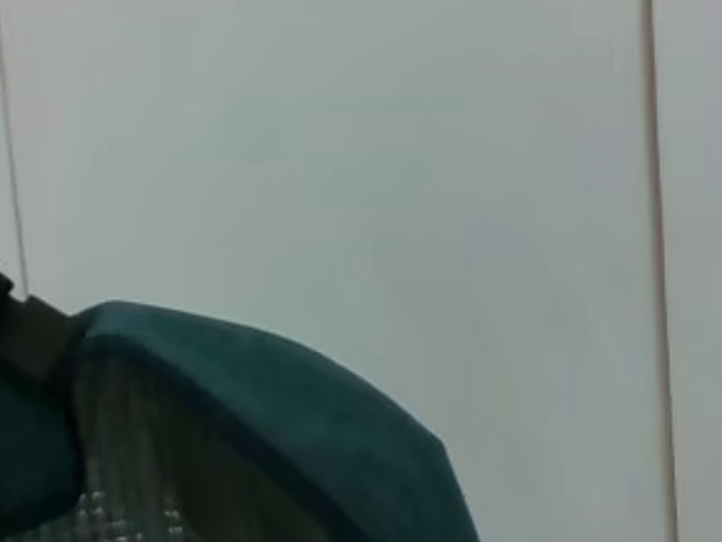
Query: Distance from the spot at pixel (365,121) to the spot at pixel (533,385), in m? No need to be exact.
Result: Best guess: 0.12 m.
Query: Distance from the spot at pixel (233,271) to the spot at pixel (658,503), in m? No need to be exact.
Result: Best guess: 0.21 m.
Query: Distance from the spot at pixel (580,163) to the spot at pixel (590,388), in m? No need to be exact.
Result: Best guess: 0.07 m.
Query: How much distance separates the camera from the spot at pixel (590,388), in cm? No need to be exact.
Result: The camera is 50 cm from the spot at pixel (590,388).
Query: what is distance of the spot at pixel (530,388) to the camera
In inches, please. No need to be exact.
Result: Roughly 20 in from the viewpoint.
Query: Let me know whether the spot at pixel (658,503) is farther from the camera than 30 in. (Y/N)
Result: N
